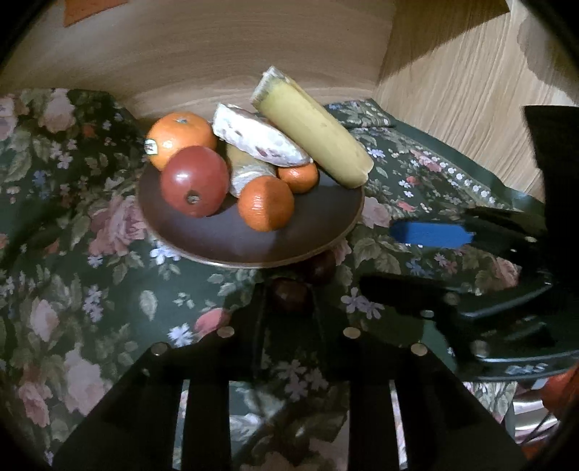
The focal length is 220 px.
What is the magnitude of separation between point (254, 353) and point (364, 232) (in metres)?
0.132

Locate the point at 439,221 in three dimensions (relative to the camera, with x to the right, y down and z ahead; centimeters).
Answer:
(10.4, -0.9, 12.9)

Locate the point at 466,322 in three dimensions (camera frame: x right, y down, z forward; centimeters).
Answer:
(7.2, 3.6, 6.4)

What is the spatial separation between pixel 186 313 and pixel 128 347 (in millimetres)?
46

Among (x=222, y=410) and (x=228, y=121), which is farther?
(x=228, y=121)

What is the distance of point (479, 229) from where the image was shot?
4.28 inches

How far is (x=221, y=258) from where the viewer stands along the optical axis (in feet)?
0.404

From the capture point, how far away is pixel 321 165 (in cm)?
17.0

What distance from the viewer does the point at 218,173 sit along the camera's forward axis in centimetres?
13.7

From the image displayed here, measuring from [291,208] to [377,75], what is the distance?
40.8cm

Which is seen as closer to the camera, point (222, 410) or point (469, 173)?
point (222, 410)

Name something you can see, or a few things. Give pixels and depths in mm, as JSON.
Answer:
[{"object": "brown plate", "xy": [224, 243], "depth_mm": 143}, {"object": "red apple", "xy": [194, 181], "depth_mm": 126}, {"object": "banana", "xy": [315, 130], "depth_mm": 143}, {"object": "whitish cut fruit", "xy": [257, 136], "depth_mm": 139}]

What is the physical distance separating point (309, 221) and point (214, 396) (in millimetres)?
136

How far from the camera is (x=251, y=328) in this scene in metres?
0.084

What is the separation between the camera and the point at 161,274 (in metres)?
0.129

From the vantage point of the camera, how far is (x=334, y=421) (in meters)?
0.086

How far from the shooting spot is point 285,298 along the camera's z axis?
0.119 metres

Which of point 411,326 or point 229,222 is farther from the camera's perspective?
point 229,222
